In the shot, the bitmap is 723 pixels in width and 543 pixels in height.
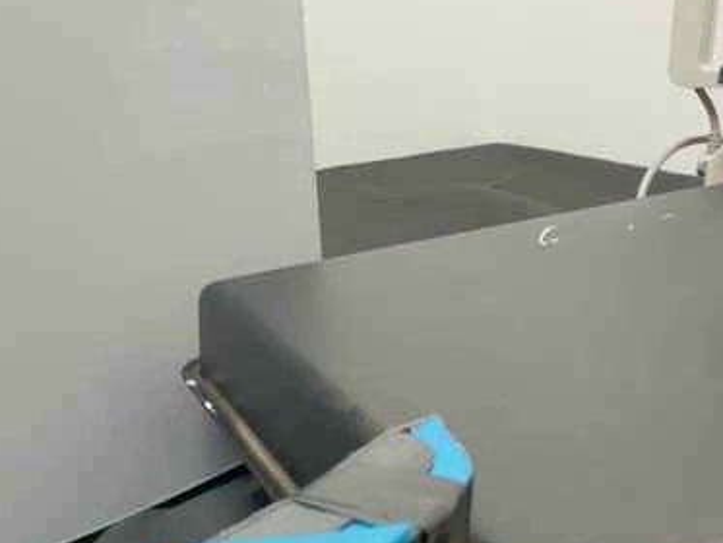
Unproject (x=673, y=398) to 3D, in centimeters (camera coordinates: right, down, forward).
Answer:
(9.4, 3.9, 26.6)

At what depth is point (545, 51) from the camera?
1324 millimetres

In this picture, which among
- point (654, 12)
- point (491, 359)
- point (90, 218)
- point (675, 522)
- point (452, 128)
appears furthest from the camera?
point (452, 128)

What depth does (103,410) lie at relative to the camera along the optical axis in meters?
0.407

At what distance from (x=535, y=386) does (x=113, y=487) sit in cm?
24.0

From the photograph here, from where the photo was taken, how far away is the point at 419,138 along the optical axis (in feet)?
4.715

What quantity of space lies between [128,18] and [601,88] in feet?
3.272

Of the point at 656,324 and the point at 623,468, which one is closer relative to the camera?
the point at 623,468

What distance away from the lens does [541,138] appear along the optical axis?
1.370 meters

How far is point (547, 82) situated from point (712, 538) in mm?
1202

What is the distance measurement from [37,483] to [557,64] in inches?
42.92

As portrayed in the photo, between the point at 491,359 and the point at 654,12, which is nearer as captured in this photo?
the point at 491,359

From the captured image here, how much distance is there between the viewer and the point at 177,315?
41.8 cm

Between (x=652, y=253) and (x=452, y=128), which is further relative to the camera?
(x=452, y=128)

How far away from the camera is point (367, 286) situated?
383mm

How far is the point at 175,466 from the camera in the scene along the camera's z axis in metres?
0.440

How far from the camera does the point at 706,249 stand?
0.404 meters

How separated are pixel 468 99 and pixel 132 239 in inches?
44.23

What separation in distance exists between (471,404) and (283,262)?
198 millimetres

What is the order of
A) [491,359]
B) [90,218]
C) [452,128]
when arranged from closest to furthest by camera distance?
[491,359]
[90,218]
[452,128]

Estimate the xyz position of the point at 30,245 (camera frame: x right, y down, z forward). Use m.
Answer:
(-0.142, -0.011, 0.368)

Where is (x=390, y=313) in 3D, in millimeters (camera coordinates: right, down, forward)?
(12, 17, 351)

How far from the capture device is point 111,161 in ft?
1.250
